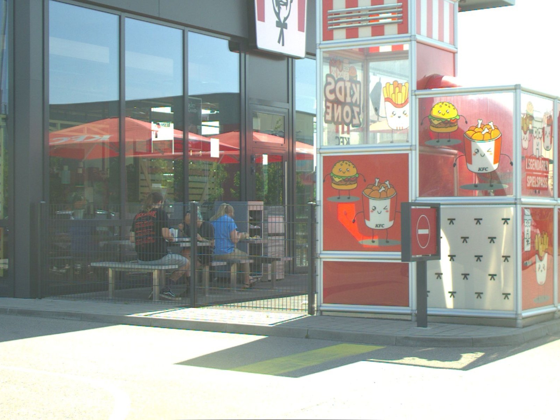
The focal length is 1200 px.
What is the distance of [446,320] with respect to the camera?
42.7ft

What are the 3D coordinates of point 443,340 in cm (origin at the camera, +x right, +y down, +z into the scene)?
(158, 126, 1165)

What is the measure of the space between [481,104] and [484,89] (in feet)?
0.85

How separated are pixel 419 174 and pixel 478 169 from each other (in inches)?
29.7

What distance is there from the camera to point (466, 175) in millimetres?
14132

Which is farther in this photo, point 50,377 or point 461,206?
point 461,206

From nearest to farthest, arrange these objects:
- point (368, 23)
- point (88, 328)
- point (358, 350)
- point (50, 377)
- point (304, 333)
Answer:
point (50, 377), point (358, 350), point (304, 333), point (88, 328), point (368, 23)

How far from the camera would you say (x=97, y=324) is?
1361cm

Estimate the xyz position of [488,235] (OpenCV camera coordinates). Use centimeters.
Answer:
(222, 27, 1283)

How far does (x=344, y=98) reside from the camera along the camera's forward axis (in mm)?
14231

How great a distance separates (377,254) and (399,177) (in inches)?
35.3

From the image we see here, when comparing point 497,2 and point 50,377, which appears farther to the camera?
point 497,2

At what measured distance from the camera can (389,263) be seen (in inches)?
528

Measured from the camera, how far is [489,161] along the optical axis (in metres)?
12.8

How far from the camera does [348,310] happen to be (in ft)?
44.9

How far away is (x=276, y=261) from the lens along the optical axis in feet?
60.8

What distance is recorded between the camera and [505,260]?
1272 cm

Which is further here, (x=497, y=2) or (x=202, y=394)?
(x=497, y=2)

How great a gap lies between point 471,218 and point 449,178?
1.01 metres

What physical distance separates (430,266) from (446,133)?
1574 mm

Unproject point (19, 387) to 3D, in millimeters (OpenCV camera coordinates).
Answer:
(-2017, 1370, 9280)

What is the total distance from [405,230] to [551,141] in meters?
1.87

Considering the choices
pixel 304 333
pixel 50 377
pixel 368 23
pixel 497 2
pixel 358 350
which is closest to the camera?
pixel 50 377
